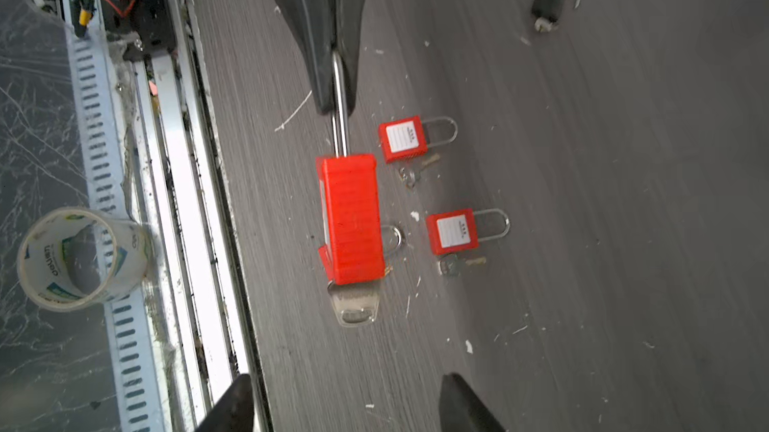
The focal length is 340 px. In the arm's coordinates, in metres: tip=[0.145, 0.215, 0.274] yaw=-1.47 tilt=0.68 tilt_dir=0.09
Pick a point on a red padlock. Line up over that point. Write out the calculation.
Red padlock: at (352, 220)
Spot straight below the gripper: (343, 304)
Offset right in the image ≈ 0.003 m
Offset up in the image ≈ 0.046 m
Image right, in the arm's axes = (cos(yaw), sin(yaw)) = (cos(-1.47), sin(-1.47)) = (0.101, -0.995)
Image up, in the arm's axes = (-sin(yaw), cos(yaw)) = (0.995, 0.101)
Move = offset right × image right + offset up × image up = 0.003 × (0.101, -0.995) + 0.046 × (0.995, 0.101) = (0.046, 0.002) m
New position = tip + move = (0.145, 0.215) + (0.046, 0.002) = (0.191, 0.217) m
Distance to move = √(0.046² + 0.002²) = 0.046 m
Lined up to begin with (within 0.02 m)? 0.046 ≥ 0.02, so no
